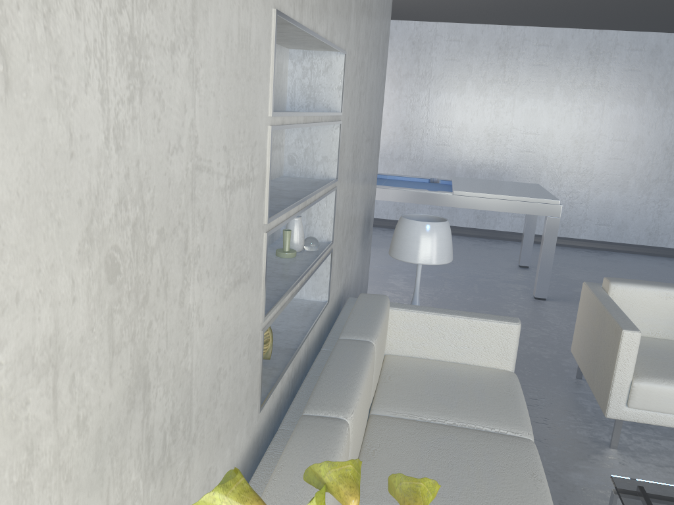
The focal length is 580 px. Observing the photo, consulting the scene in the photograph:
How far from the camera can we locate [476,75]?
22.5 ft

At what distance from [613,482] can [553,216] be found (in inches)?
115

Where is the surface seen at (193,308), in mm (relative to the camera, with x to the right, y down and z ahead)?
(-250, 97, 1018)

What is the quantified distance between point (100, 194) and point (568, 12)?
19.6ft

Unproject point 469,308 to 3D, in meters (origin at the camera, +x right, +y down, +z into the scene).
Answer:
(1.04, 0.44, 4.59)

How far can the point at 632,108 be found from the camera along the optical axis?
6.65m

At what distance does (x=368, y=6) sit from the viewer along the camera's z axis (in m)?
2.61

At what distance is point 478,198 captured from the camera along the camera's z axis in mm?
4835

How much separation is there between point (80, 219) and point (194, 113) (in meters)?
0.33

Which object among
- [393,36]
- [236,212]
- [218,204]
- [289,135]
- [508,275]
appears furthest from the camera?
[393,36]

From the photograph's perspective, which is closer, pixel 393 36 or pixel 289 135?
pixel 289 135

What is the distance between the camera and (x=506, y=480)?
1.82 meters

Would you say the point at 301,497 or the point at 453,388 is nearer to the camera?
the point at 301,497

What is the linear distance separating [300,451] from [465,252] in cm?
526

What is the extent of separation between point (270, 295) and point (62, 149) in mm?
1068

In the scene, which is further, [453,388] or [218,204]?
[453,388]

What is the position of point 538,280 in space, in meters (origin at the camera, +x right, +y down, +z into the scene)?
(1.69, 0.23, 4.90)

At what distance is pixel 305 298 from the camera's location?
7.92ft

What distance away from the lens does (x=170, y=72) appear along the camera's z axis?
0.84 metres

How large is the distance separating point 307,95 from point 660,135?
19.3 ft

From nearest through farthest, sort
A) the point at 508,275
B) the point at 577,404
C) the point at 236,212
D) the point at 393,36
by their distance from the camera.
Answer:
1. the point at 236,212
2. the point at 577,404
3. the point at 508,275
4. the point at 393,36

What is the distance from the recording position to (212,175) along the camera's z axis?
3.40ft

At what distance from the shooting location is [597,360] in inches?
115
